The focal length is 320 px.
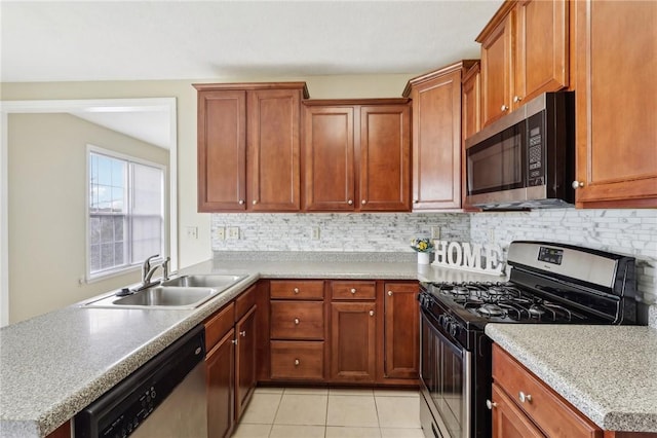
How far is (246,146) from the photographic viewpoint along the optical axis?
2.60 m

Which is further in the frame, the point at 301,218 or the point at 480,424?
the point at 301,218

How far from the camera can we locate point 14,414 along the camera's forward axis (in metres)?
0.68

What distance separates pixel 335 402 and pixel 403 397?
0.50 m

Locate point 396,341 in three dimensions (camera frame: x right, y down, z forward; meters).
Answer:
(0.49, 0.89, 2.32)

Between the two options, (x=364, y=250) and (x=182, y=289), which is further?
(x=364, y=250)

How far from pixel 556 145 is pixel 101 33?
2.80 meters

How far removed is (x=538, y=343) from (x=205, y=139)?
2.52 meters

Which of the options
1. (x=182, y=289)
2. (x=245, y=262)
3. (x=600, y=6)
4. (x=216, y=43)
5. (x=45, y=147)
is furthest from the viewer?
(x=45, y=147)

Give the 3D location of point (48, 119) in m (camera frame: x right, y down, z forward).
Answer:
(-3.10, -1.10, 3.56)

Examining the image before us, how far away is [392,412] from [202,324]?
147cm

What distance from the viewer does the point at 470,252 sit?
8.04 feet

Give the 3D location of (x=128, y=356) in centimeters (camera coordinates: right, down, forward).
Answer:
(-60, 41, 96)

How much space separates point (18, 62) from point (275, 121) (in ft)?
6.91

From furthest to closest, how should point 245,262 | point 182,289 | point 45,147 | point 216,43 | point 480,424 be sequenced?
1. point 45,147
2. point 245,262
3. point 216,43
4. point 182,289
5. point 480,424

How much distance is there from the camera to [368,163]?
257cm

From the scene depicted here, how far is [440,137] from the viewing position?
235cm

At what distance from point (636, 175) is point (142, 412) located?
1638 mm

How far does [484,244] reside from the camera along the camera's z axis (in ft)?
8.52

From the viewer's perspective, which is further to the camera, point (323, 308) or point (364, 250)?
point (364, 250)

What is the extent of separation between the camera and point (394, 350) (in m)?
2.33

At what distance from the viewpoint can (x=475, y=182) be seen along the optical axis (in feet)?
6.25

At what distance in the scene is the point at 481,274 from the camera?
89.0 inches
